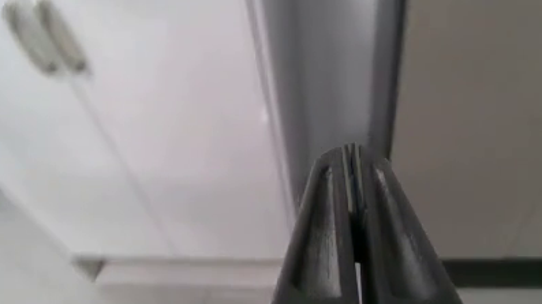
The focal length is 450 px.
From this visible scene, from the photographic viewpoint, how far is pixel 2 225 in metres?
1.242

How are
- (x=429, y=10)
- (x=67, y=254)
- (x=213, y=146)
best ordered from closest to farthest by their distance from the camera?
1. (x=429, y=10)
2. (x=213, y=146)
3. (x=67, y=254)

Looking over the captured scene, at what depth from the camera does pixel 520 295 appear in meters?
1.033

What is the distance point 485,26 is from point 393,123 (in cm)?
21.1

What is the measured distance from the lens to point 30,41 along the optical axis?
2.276 feet

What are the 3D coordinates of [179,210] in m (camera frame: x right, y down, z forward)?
(-0.213, 0.139, 1.076)

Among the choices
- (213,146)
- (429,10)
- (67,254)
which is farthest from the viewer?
(67,254)

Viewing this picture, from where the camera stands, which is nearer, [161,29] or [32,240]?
[161,29]

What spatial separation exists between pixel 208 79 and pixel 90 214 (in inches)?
23.67

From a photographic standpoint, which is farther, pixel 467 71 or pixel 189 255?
pixel 189 255

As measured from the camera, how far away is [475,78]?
2.201 feet

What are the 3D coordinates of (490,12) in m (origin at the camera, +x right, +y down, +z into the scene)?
(0.293, -0.186, 0.581)

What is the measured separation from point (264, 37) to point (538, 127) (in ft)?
1.659

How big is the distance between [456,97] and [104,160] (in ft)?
2.231

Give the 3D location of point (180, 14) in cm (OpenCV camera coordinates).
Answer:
(-11.8, -18.3, 62.5)

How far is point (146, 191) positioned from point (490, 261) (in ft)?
2.811

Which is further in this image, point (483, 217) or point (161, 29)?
point (483, 217)

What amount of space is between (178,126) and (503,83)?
0.550 meters

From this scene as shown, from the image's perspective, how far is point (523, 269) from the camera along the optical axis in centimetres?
106.5

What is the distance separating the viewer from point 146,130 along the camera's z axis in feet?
2.748

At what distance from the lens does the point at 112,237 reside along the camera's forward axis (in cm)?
117.0

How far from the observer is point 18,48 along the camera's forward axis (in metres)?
0.706

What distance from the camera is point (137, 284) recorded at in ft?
3.709
